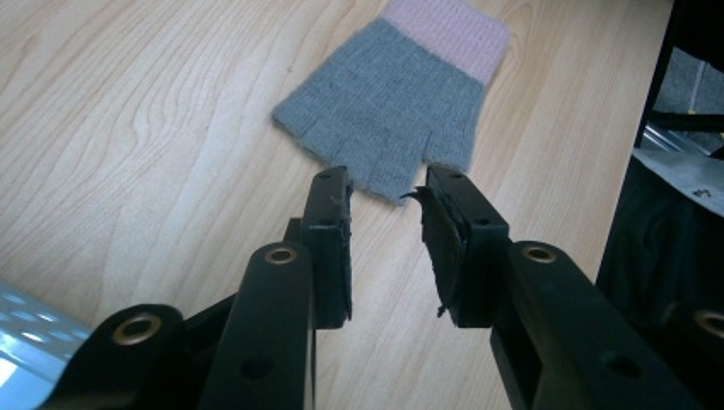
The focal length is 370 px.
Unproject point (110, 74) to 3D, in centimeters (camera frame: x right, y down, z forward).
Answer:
(-13.8, -7.2, 20.3)

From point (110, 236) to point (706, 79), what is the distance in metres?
1.941

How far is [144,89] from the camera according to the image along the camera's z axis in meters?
0.204

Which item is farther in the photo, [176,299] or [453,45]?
[453,45]

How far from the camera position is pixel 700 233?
0.869ft

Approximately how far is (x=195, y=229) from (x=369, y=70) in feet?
0.451

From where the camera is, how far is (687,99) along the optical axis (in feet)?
4.381

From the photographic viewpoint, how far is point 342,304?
0.088 meters

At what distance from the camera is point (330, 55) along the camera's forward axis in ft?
0.749

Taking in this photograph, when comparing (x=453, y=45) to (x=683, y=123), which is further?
(x=683, y=123)

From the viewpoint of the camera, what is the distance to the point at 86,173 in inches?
7.30

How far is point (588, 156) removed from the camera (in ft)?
0.849

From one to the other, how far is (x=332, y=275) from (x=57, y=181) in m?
0.176

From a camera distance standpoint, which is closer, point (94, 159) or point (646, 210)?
point (94, 159)

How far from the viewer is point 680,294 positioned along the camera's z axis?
251 mm

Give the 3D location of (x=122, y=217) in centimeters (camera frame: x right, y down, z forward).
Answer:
(-11.9, 0.7, 18.3)

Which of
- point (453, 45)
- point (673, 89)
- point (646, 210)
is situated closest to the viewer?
point (453, 45)

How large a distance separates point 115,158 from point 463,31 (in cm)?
22.2

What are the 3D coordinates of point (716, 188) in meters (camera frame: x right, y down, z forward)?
(0.274, -0.012, 0.283)

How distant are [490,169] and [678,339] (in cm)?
18.6

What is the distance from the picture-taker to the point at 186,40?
0.219 metres

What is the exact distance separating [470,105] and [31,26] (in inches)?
10.05

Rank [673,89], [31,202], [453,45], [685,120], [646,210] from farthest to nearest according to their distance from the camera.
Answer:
1. [673,89]
2. [685,120]
3. [646,210]
4. [453,45]
5. [31,202]
